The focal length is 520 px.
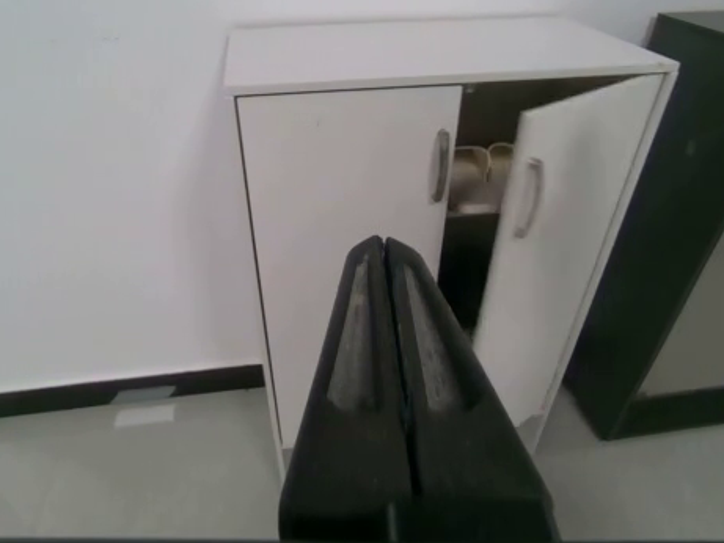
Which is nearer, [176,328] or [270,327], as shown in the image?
[270,327]

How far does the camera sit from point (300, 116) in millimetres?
693

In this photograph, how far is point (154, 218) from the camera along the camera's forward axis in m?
1.083

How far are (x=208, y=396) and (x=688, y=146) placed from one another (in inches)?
47.94

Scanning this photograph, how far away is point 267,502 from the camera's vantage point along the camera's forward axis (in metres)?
1.139

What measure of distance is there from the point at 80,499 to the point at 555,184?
46.78 inches

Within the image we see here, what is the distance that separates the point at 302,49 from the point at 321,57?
0.052 meters

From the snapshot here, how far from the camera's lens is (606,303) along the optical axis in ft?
4.038

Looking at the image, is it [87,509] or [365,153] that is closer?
[365,153]

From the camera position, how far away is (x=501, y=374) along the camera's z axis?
986 millimetres

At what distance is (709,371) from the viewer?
1.178 meters

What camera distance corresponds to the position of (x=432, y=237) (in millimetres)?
854

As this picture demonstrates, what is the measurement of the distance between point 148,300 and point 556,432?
106.4 cm

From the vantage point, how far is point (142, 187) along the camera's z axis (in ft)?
3.391

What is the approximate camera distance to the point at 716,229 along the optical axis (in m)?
0.923

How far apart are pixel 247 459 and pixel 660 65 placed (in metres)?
1.130

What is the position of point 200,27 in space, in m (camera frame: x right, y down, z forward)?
(-0.279, -0.419, 0.874)

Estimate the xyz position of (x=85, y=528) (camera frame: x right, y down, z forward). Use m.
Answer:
(-0.601, 0.558, 1.082)

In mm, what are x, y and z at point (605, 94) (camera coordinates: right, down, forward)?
(341, -248, 735)

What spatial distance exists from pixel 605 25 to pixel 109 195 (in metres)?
1.027

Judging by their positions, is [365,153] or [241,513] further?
[241,513]
